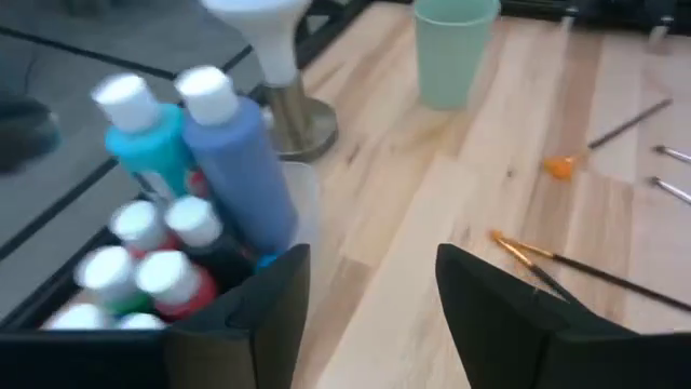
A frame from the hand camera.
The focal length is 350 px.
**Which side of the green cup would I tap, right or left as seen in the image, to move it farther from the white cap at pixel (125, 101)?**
Left

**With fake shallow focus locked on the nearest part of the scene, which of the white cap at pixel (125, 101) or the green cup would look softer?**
The green cup

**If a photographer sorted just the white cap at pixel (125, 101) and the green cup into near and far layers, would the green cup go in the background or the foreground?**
The background

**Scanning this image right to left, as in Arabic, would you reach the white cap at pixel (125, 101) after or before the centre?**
After

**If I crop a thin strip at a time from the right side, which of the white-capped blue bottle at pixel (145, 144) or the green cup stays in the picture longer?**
The white-capped blue bottle

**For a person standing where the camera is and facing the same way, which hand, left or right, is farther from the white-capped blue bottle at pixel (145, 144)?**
Right

